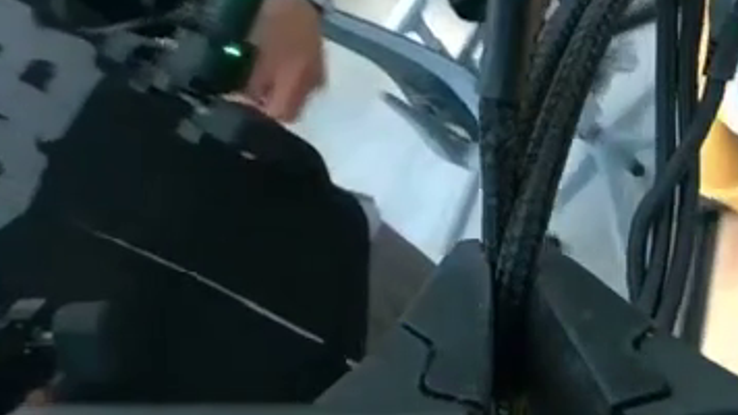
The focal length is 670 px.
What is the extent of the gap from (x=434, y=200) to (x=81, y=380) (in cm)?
213.0

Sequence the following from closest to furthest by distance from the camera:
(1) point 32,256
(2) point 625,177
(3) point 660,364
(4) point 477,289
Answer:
(3) point 660,364 → (4) point 477,289 → (1) point 32,256 → (2) point 625,177

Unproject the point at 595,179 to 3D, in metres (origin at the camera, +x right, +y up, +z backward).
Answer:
(0.644, 0.079, -1.843)

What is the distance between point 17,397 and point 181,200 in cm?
21.0

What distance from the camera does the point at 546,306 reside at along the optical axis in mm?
79

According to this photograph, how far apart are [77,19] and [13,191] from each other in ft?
0.547

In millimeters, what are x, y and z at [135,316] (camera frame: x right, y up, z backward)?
(-204, -94, -620)

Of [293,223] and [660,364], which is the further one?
[293,223]

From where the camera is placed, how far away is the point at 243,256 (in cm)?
69.2

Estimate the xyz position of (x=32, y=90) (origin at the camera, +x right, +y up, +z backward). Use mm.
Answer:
(-300, 106, -619)

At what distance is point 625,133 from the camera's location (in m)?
1.675

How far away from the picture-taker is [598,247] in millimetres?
1759

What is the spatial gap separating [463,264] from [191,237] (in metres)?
0.599

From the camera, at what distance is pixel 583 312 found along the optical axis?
0.075 metres

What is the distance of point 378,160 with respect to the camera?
3224 mm

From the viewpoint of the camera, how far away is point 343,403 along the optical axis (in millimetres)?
58

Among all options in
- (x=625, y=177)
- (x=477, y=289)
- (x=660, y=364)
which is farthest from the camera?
(x=625, y=177)

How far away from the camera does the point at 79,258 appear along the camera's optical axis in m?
0.614

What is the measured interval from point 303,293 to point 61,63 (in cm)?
32.4

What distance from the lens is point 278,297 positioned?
2.323 feet

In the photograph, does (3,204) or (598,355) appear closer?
(598,355)

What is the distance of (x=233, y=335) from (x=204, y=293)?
0.164 feet

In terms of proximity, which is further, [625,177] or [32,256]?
[625,177]
